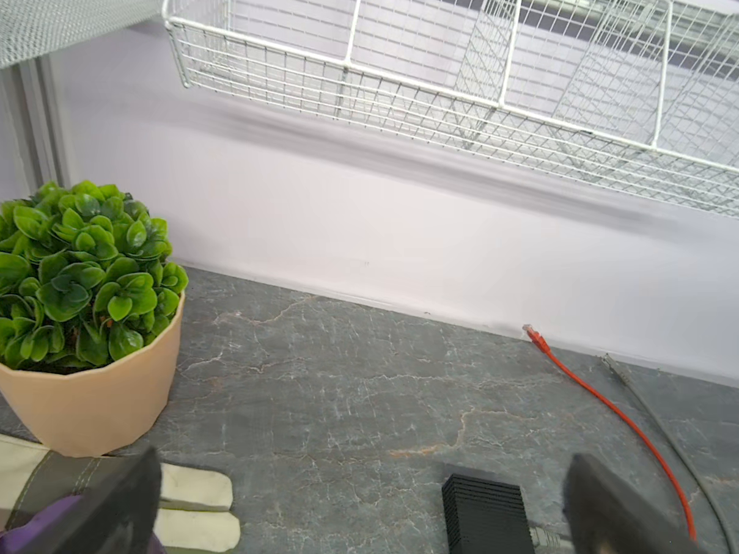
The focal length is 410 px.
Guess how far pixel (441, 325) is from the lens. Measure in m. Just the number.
0.576
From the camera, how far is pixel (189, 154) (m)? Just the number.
0.474
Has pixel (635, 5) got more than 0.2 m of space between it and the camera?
Yes.
